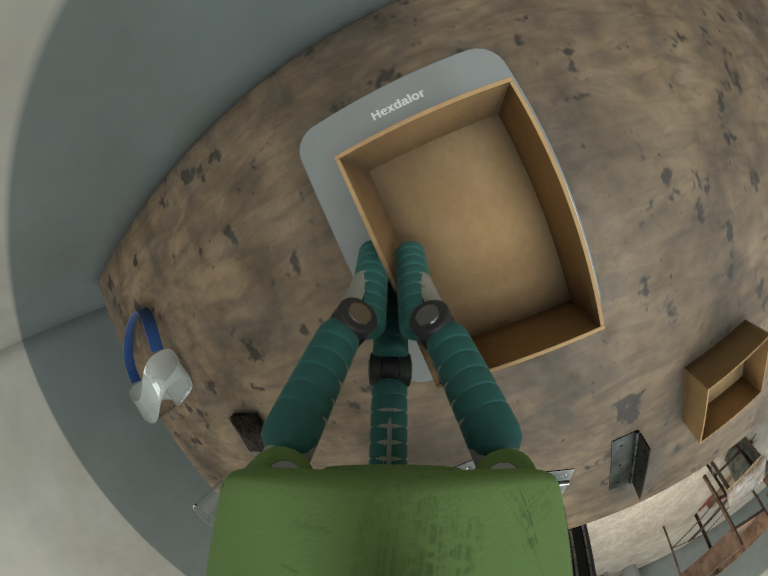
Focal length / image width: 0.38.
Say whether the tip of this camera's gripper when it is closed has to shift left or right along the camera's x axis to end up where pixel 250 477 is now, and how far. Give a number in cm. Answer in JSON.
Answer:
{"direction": "left", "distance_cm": 2.5}

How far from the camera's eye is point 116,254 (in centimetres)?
34.0

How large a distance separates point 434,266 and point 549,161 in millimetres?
80

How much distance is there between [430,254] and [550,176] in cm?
7.4

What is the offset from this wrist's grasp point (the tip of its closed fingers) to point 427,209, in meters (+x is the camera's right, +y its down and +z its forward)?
(0.019, -0.034, 0.017)

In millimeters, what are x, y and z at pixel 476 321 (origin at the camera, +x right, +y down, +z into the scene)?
(51, 18, 154)

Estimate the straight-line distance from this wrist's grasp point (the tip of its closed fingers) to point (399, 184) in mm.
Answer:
51

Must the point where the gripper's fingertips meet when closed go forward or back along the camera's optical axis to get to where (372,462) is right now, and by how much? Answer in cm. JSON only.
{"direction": "back", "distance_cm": 4.1}

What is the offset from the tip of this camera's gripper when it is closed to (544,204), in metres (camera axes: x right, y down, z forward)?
(0.074, -0.034, -0.007)

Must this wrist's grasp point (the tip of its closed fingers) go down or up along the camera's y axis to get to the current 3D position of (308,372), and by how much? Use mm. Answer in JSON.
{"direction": "down", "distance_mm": 28}

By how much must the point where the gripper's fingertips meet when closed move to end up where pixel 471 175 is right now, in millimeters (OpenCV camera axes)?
(41, -51, 7)

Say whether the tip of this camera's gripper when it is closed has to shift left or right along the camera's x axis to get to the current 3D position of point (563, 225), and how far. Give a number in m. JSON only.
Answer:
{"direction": "right", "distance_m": 0.074}

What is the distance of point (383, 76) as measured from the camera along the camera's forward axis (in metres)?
0.19

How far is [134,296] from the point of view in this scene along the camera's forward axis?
13.56 inches

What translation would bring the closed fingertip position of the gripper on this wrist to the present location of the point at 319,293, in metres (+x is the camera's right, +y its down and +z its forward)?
(-0.059, 0.011, 0.119)

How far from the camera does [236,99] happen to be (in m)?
0.22

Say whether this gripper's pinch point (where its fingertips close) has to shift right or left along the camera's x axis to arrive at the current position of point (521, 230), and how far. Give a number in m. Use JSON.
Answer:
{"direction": "right", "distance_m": 0.067}

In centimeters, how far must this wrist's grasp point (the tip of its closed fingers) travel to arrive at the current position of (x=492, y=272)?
5.6

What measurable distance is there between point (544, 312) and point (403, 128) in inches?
4.54

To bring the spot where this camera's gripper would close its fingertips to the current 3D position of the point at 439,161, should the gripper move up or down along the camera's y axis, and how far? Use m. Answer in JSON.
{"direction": "up", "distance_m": 0.059}
